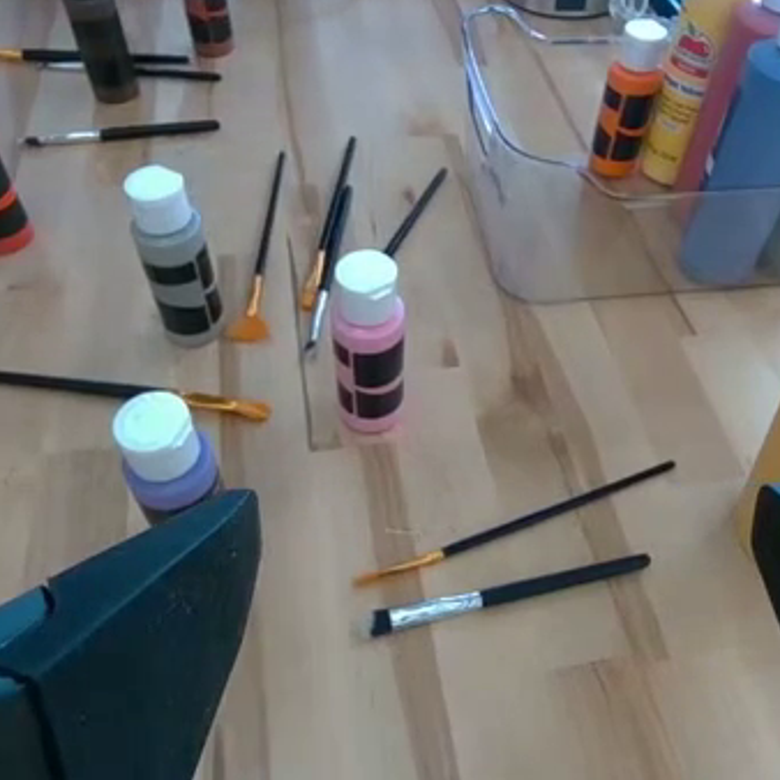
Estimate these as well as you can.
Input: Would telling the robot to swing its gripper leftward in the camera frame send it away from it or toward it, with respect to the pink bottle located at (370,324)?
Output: toward it
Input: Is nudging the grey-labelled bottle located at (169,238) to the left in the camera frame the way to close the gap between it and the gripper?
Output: no
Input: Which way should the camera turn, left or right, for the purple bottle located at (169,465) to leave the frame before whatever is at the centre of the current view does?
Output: right
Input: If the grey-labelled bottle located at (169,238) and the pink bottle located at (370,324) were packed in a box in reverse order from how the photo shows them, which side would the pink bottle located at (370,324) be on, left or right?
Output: left
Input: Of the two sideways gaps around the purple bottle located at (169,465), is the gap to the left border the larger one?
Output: no
